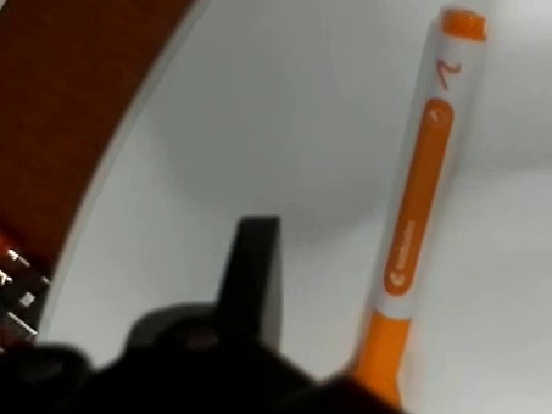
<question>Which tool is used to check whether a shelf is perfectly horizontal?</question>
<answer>A spirit level</answer>
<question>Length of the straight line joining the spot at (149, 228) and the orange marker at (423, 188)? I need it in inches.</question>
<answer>2.7 inches</answer>
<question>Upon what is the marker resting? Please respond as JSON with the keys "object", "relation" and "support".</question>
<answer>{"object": "marker", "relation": "on", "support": "white surface"}</answer>
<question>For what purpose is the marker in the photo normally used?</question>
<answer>Writing or drawing</answer>
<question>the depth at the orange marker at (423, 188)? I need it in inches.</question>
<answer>8.6 inches</answer>
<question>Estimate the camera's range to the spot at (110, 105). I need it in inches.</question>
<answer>44.9 inches</answer>
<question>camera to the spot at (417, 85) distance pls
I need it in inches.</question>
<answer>8.4 inches</answer>
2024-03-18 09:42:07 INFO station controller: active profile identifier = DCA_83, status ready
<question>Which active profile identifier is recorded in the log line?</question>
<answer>DCA_83</answer>
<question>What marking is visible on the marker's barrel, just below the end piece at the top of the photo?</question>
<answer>An orange squiggle</answer>
